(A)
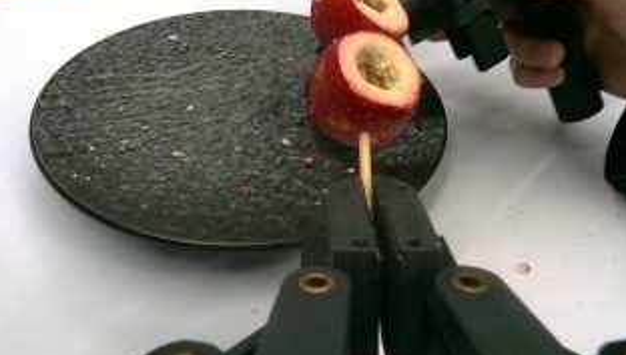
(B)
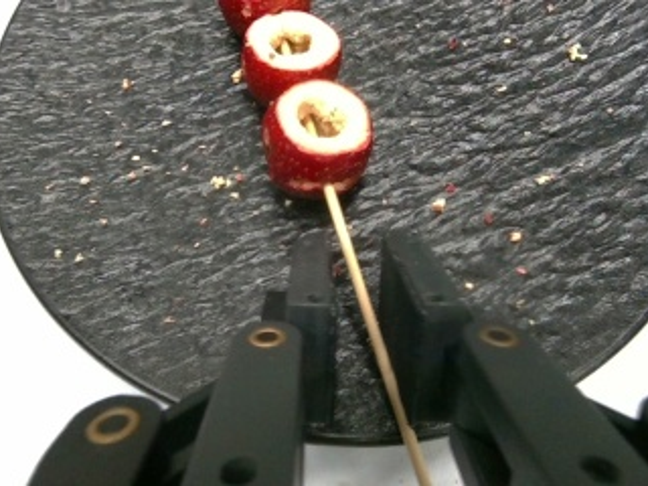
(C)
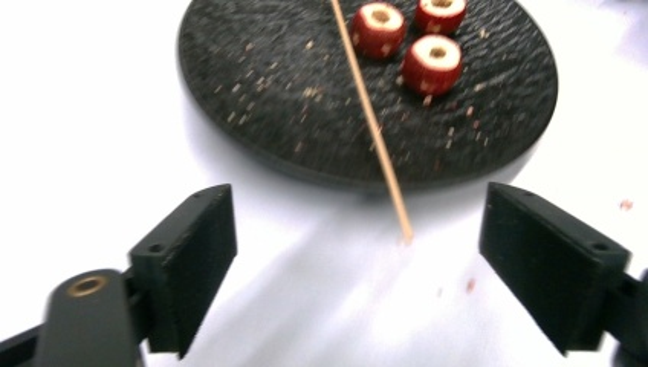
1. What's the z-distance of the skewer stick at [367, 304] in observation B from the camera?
Depth: 89 mm.
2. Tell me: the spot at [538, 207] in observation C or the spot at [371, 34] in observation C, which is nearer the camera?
The nearer one is the spot at [538, 207] in observation C.
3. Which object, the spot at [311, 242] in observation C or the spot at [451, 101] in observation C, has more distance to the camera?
The spot at [451, 101] in observation C is further away.
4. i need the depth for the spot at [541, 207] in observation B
It's about 125 mm away.
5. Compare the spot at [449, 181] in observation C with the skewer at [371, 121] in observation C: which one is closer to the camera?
The spot at [449, 181] in observation C is closer to the camera.
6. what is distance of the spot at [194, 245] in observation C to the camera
72 mm, roughly.
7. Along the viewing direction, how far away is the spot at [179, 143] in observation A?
Roughly 218 mm from the viewpoint.
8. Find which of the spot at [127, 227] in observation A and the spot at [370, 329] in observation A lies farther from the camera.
Looks like the spot at [127, 227] in observation A.
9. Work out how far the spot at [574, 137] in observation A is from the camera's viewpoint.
Estimated at 265 mm.
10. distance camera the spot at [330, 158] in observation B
About 110 mm from the camera.
